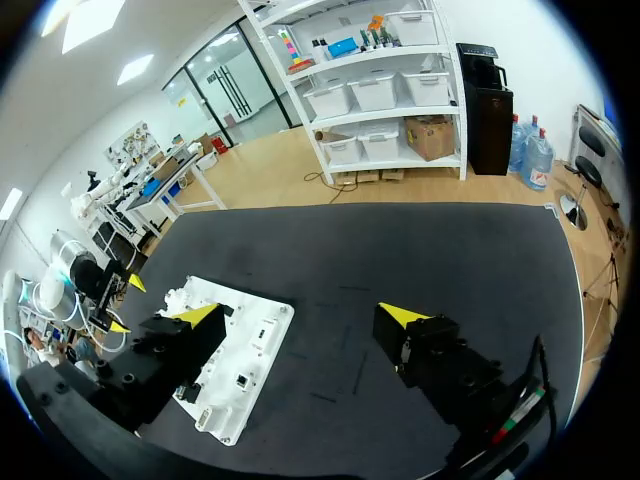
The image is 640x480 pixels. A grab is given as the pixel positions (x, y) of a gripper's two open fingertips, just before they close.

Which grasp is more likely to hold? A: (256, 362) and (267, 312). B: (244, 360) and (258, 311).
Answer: A

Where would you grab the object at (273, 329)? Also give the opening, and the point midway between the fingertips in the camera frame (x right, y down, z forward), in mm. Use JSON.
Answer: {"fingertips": [[248, 332], [288, 343]], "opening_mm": 72, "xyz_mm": [-59, 147, 272]}

